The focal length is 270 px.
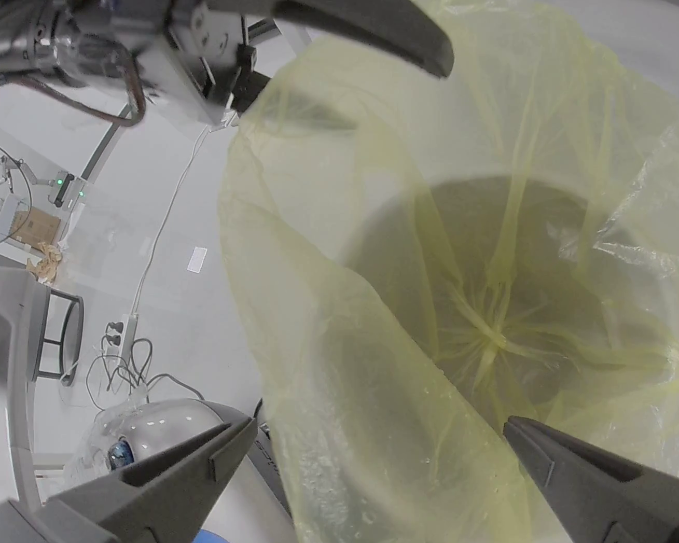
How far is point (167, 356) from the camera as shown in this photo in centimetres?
62.2

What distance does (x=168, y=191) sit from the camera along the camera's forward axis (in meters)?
0.935

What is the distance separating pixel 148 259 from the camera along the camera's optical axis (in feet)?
2.722

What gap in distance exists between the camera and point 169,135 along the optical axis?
1.215 metres

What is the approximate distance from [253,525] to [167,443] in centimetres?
10.5

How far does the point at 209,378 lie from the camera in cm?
53.1

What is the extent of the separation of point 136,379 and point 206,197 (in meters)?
0.573

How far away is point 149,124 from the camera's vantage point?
1548 mm

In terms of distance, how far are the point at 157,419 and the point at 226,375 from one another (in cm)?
30.9

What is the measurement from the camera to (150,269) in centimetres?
80.0

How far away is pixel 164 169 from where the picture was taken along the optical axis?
41.15 inches

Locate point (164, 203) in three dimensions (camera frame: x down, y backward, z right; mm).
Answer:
(-257, -912, -651)

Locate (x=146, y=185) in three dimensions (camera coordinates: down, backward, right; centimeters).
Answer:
(-39.9, -109.4, -89.3)

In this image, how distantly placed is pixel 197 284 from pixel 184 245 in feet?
0.565

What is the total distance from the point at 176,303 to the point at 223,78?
687mm

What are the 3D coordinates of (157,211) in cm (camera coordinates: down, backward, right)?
(-23.0, -92.1, -68.8)

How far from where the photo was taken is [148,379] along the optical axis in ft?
2.084

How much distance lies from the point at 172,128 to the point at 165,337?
3.807 ft
